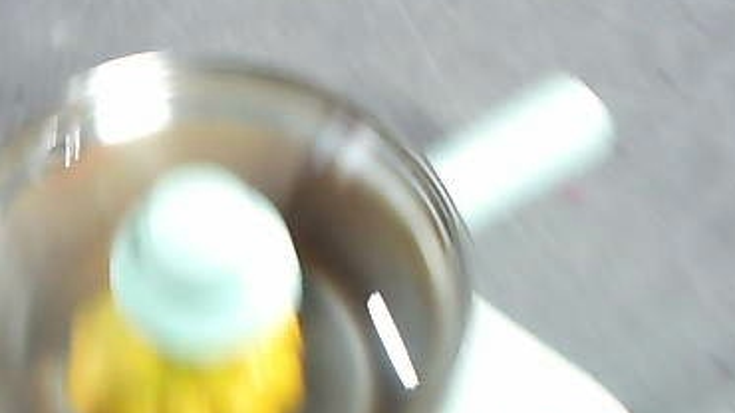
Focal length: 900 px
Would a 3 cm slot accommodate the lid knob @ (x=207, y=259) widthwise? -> No.
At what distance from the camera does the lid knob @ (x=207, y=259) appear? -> 21.7 cm.
